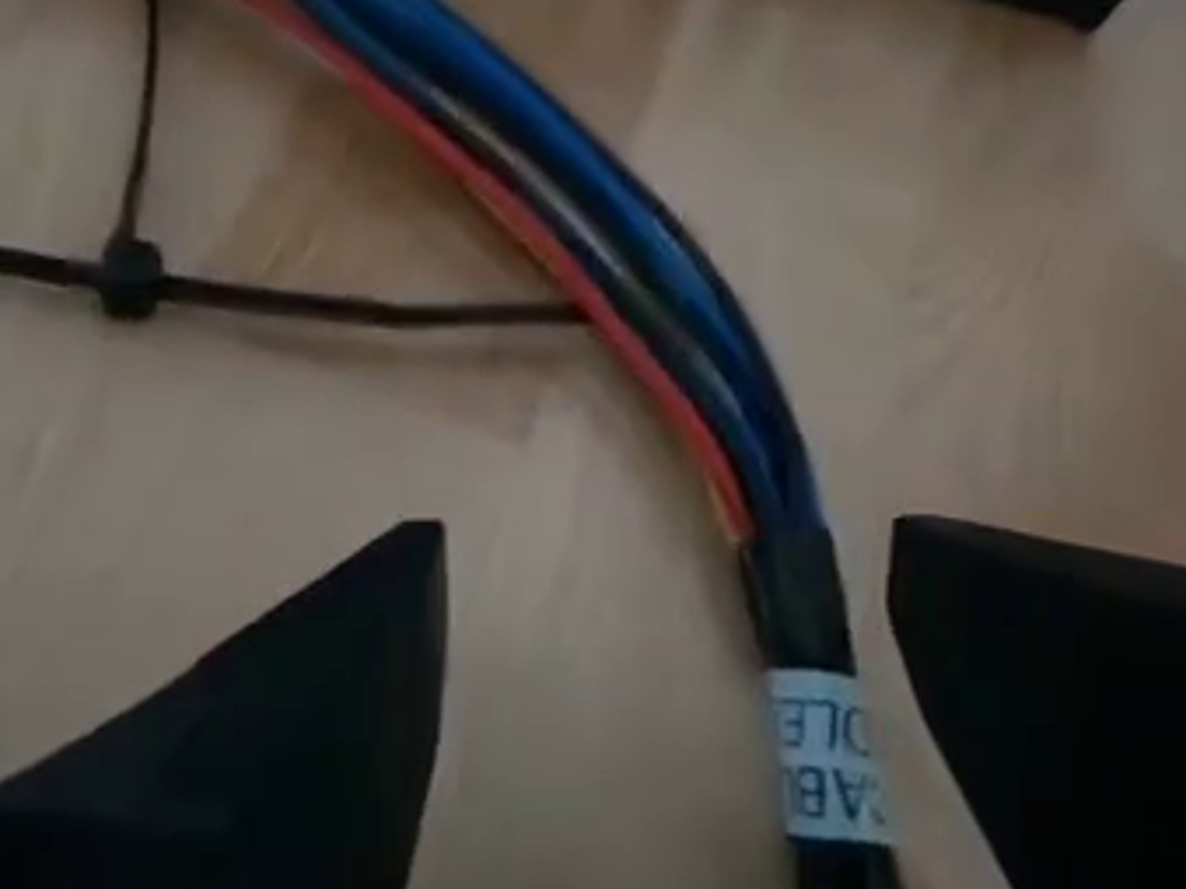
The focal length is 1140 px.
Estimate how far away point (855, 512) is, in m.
0.136
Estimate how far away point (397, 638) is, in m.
0.083
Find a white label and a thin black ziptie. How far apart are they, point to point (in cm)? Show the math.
White label: at (813, 715), depth ≈ 11.8 cm
Thin black ziptie: at (127, 278), depth ≈ 12.7 cm
Gap across the image ≈ 8.8 cm
Depth gap = 12.7 − 11.8 = 0.9 cm
Total distance = √(gap across the image² + depth gap²) = √(8.8² + 0.9²) = 8.8 cm
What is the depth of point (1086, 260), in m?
0.165
